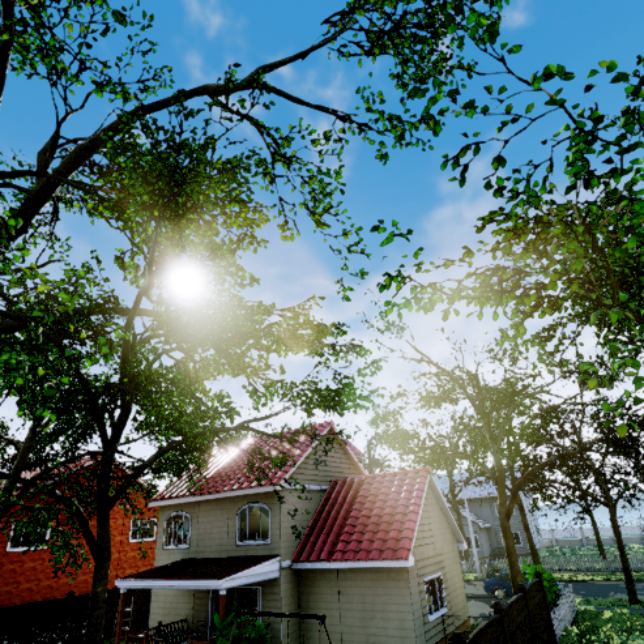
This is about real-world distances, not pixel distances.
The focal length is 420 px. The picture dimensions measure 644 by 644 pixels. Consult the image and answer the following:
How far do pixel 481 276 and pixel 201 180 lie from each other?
588 cm

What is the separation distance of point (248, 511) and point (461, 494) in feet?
120

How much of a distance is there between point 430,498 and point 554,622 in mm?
6042

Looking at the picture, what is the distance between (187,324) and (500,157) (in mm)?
11864

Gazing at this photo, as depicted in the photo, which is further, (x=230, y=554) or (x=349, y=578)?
(x=230, y=554)

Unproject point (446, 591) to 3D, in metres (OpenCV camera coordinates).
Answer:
(5.21, 11.25, 16.78)

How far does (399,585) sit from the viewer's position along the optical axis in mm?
14657

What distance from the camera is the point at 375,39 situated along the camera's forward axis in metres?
14.2

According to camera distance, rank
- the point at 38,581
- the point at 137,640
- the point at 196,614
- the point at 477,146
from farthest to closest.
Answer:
the point at 38,581 → the point at 196,614 → the point at 137,640 → the point at 477,146

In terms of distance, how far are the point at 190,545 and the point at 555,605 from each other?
17686 millimetres

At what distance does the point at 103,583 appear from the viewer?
1156cm

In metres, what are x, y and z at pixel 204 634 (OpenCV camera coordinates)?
(-4.95, 13.29, 17.42)

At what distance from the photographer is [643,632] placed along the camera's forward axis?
1526cm

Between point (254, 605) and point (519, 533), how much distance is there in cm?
3195

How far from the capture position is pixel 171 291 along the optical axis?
1482cm

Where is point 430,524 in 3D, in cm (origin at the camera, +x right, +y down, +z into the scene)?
(471, 875, 1748)

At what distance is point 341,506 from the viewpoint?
739 inches

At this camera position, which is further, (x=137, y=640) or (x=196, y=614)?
(x=196, y=614)

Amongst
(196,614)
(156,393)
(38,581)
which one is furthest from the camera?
(38,581)

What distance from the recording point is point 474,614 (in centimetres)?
2009

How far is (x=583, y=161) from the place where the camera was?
337 centimetres

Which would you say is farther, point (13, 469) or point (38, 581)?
point (38, 581)

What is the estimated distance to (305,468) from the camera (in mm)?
19553
